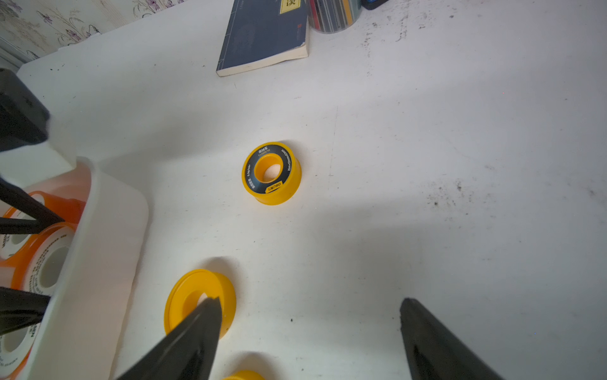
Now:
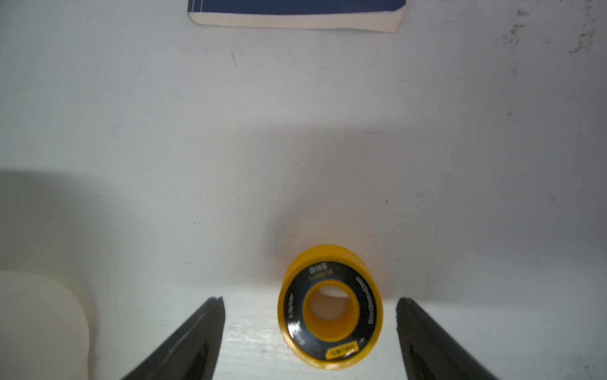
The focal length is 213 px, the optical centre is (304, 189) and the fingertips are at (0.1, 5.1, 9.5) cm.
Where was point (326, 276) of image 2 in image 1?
[266, 152]
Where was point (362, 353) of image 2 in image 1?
[284, 185]
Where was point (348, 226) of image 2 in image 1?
[286, 140]
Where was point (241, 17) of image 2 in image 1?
[238, 67]
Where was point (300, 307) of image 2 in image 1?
[253, 169]
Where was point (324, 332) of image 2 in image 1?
[266, 180]
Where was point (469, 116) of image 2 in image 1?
[347, 79]
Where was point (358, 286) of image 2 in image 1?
[282, 154]
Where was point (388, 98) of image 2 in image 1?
[306, 82]
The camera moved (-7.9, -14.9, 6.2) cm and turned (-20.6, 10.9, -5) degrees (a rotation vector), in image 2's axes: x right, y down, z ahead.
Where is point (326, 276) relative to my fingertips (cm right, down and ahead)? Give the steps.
Same point in image 1: (266, 152)
Lens distortion: small
Without the rotation = (266, 152) rotated by (20.6, -10.9, 5) degrees = (220, 52)
Shift in y = 52 - 276 = -224 px
Pixels from centre = 52 - 189 = -137 px
Depth = (focal length * move down - pixels from centre * move ahead) / shift = (213 * (-14.9) - (-137) * 6.2) / (-224) = (-3173.7 - (-849.4)) / (-224) = -2324.3 / (-224) = 10.4 cm
Right of the camera ≈ 1.1 cm
Down from the camera ≈ 4.0 cm
From the fingertips = (right, down, depth) - fingertips = (1.1, 4.0, 10.4) - (0.1, 5.1, 9.5) = (1.0, -1.1, 0.9) cm
If I closed now, would that point be between the fingertips? maybe
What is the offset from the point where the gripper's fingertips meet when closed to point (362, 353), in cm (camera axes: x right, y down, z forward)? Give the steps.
Same point in image 1: (284, 185)
Lens distortion: small
Without the rotation = (284, 185) rotated by (20.6, -10.9, 5) degrees = (242, 98)
Shift in y = 98 - 353 = -255 px
Pixels from centre = 98 - 189 = -91 px
Depth = (focal length * move down - pixels from centre * move ahead) / shift = (213 * (-14.9) - (-91) * 6.2) / (-255) = (-3173.7 - (-564.2)) / (-255) = -2609.5 / (-255) = 10.2 cm
Right of the camera ≈ 2.8 cm
Down from the camera ≈ 7.4 cm
From the fingertips = (right, down, depth) - fingertips = (2.8, 7.4, 10.2) - (0.1, 5.1, 9.5) = (2.7, 2.3, 0.7) cm
If I closed now, would that point be between the fingertips? no
